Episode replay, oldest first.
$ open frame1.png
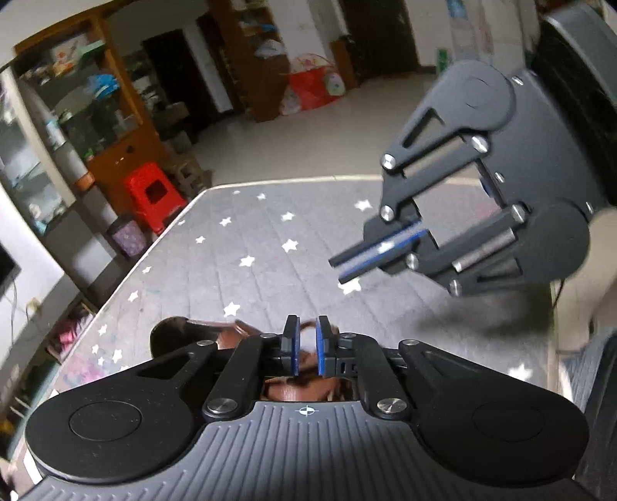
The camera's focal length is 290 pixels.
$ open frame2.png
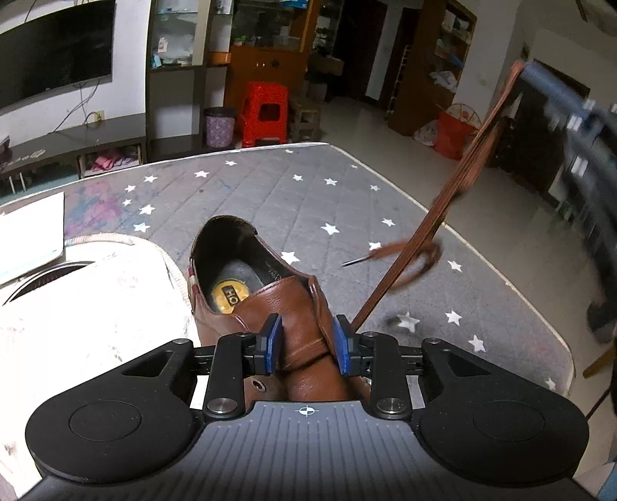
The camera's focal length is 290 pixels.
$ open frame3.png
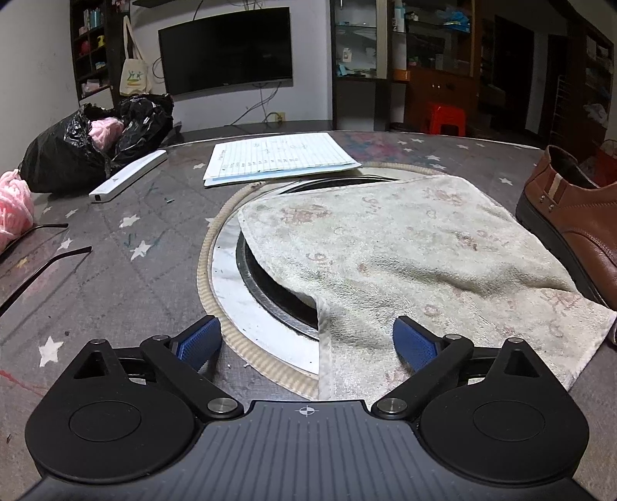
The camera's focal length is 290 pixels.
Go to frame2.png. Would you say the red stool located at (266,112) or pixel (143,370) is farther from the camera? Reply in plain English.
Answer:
Seen from the camera, of the red stool located at (266,112) and pixel (143,370) the further one is the red stool located at (266,112).
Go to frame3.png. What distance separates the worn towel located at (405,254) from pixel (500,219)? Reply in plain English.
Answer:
From the worn towel located at (405,254) to pixel (500,219) it is 0.13 meters.
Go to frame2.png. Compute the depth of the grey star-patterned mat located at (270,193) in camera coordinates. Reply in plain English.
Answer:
The distance from the camera to the grey star-patterned mat located at (270,193) is 0.43 meters.
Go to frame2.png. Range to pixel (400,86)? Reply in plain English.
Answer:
Pixel (400,86) appears at a camera distance of 2.99 meters.
